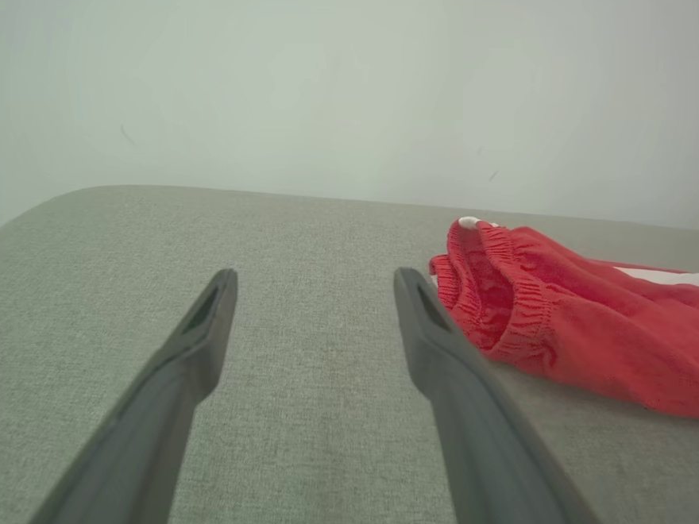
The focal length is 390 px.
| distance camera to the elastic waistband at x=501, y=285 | 0.251 meters |
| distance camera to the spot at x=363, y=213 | 0.424 meters |
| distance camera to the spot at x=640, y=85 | 0.591 meters |
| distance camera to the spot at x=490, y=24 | 0.541 meters |
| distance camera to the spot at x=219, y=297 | 0.092 meters |
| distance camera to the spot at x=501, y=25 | 0.543 meters |
